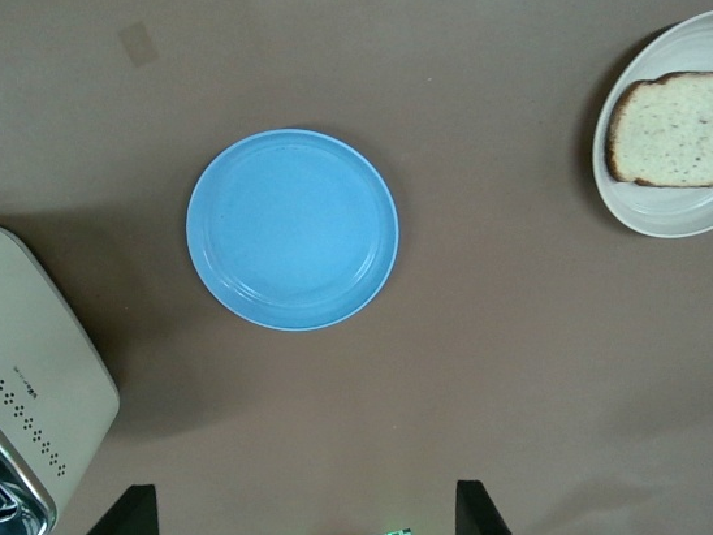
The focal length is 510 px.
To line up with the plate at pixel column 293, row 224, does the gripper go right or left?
left
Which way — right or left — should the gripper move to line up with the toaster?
left
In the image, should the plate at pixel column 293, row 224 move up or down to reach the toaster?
down
